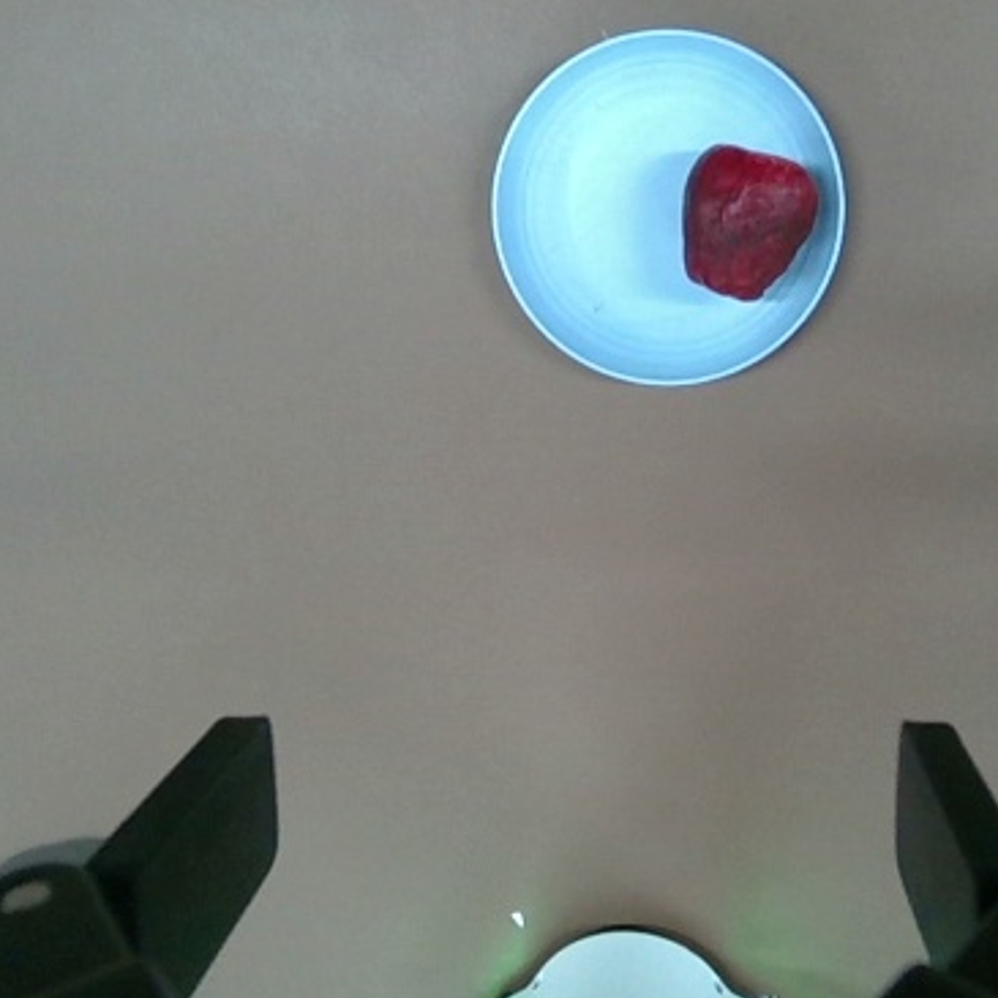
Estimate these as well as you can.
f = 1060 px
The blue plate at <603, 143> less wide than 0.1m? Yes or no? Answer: No.
